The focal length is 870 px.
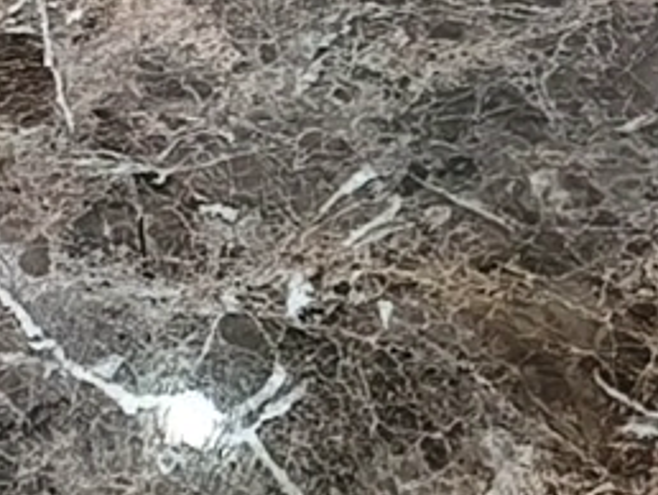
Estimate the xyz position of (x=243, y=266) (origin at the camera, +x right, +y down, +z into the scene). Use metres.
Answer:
(-0.029, 0.007, 0.301)

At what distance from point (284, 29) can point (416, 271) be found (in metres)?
0.12

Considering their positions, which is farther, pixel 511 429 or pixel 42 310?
pixel 42 310

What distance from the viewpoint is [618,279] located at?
0.26 meters

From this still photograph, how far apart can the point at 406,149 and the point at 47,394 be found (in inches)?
6.21

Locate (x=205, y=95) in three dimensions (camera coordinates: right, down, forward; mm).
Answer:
(-49, -58, 336)

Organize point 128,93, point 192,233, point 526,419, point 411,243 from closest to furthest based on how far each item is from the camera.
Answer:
point 526,419 → point 411,243 → point 192,233 → point 128,93

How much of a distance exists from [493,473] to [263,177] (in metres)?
0.13

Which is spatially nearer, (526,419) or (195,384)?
(526,419)

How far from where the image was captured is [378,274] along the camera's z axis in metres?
0.28

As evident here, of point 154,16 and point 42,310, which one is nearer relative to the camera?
point 42,310

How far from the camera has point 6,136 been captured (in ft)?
1.20

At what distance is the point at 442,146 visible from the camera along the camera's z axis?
294mm

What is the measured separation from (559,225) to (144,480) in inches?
6.33

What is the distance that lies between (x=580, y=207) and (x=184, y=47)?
17.5 centimetres

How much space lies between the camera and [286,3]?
340mm

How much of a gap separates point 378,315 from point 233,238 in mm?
62

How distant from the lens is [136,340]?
0.998ft

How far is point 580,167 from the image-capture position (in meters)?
0.28

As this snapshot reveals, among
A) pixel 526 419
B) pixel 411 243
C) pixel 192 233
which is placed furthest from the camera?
pixel 192 233

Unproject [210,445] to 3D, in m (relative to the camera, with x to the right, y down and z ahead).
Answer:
(-0.040, 0.064, 0.281)

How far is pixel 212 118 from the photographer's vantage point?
1.082 feet

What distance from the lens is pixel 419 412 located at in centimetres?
26.3
